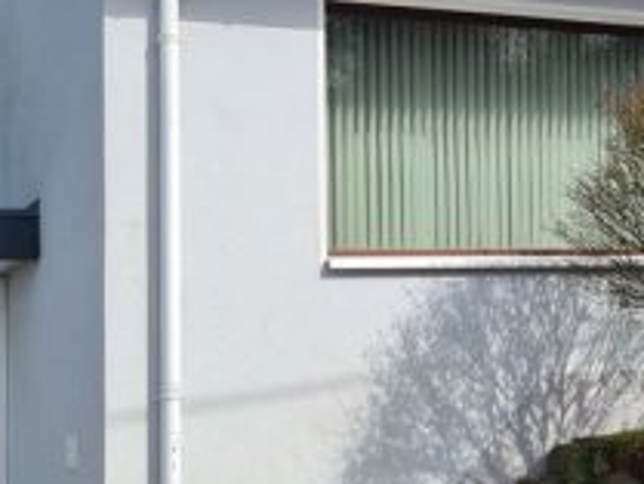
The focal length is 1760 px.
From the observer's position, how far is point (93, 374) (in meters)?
9.71

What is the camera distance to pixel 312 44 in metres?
10.1

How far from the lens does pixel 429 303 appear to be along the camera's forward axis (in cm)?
1032

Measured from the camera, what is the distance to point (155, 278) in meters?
9.67

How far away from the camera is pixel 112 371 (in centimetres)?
958

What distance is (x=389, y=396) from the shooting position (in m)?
10.2

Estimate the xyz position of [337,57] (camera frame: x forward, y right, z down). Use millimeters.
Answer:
(10478, 97, -1089)

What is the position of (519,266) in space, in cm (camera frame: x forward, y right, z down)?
(1056, 118, 15)

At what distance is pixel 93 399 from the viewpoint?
9715mm

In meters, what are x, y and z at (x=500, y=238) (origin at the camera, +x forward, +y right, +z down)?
(10.84, 1.10, -0.02)

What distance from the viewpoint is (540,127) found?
1102cm

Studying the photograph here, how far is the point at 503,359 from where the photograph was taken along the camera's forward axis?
414 inches
